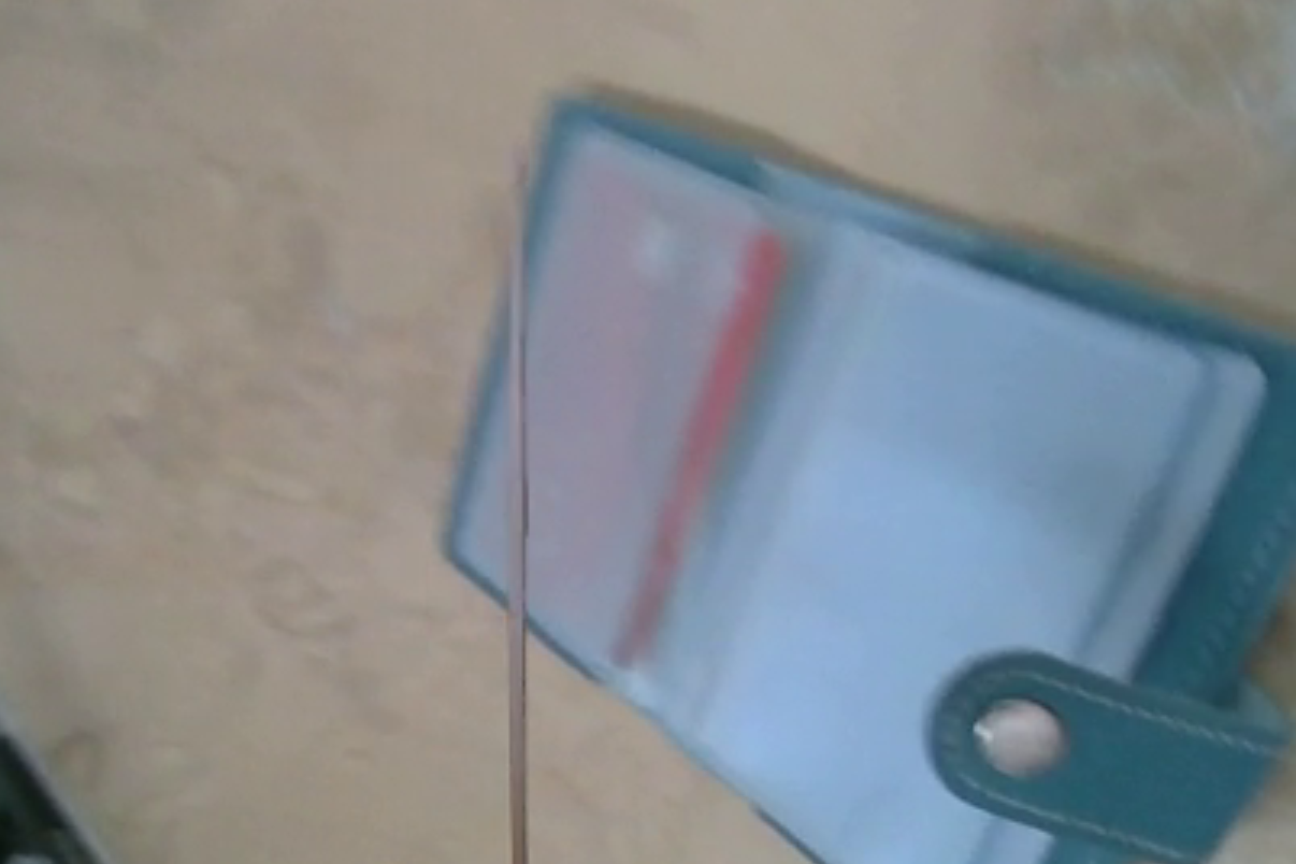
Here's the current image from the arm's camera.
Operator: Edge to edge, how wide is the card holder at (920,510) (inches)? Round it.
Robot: About 4 inches.
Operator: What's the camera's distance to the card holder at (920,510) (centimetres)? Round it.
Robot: Roughly 20 centimetres.
